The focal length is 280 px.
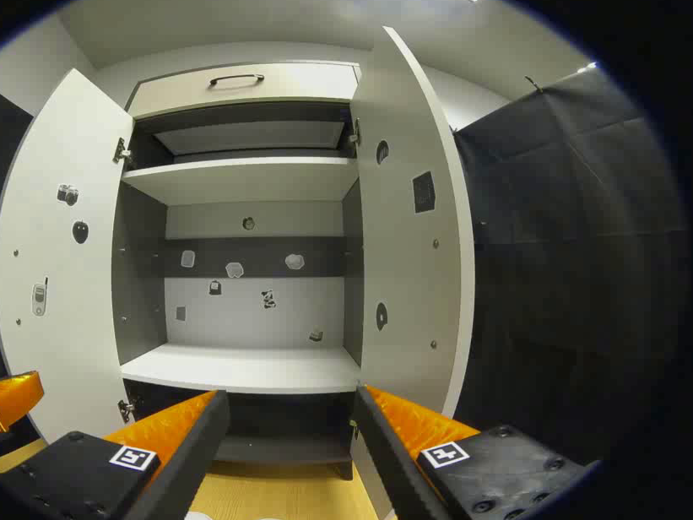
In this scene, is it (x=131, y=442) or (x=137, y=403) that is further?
(x=137, y=403)

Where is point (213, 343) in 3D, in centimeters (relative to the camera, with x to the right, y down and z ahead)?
(-35.0, 26.1, 63.4)

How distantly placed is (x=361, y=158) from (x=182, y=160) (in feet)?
1.853

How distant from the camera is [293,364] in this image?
1.759ft

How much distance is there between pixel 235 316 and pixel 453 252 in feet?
2.043

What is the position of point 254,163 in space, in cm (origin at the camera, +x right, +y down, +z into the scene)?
(-15.9, -20.3, 44.3)

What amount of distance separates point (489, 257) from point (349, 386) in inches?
36.28

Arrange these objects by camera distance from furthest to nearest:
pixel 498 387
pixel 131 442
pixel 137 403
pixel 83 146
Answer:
pixel 498 387 → pixel 137 403 → pixel 83 146 → pixel 131 442

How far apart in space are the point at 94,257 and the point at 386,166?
0.478 m

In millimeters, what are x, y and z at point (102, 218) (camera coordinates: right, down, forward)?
(-405, -90, 315)

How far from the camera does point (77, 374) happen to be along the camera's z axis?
8.23 inches

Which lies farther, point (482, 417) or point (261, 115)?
point (482, 417)

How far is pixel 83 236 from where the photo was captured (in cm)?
26.3

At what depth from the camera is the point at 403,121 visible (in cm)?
26.3

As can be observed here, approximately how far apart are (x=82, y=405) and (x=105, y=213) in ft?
1.247

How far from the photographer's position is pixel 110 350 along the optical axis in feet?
1.028

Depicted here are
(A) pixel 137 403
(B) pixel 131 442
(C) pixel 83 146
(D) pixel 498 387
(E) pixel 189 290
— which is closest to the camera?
(B) pixel 131 442

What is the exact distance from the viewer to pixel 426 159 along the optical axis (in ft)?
0.764

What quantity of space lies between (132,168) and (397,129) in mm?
510

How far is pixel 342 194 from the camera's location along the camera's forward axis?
68.0 centimetres

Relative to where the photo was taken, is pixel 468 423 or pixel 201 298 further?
pixel 468 423

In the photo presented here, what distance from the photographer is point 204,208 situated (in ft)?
2.183

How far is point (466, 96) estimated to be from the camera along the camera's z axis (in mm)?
1358
